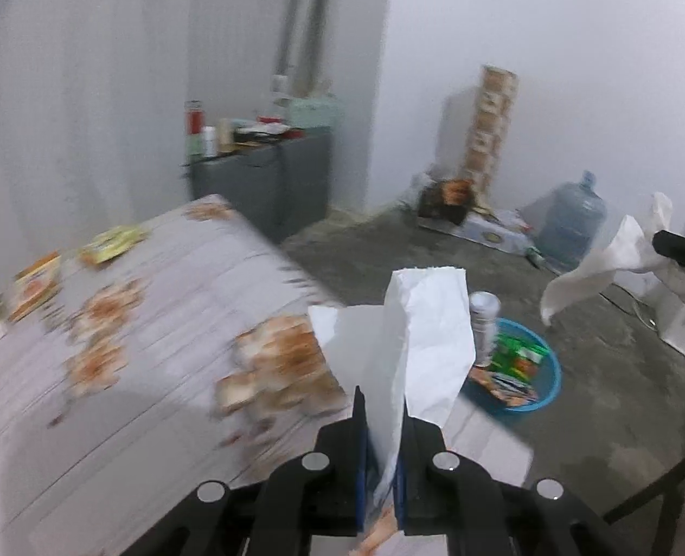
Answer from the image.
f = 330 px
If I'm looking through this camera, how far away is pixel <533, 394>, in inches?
Roughly 22.9 in
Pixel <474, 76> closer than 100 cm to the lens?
No
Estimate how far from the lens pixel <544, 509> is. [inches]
Roughly 1.8 in
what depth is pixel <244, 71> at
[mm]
Roughly 1171 mm
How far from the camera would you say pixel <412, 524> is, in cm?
Roughly 5.6 cm
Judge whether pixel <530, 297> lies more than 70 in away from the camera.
No
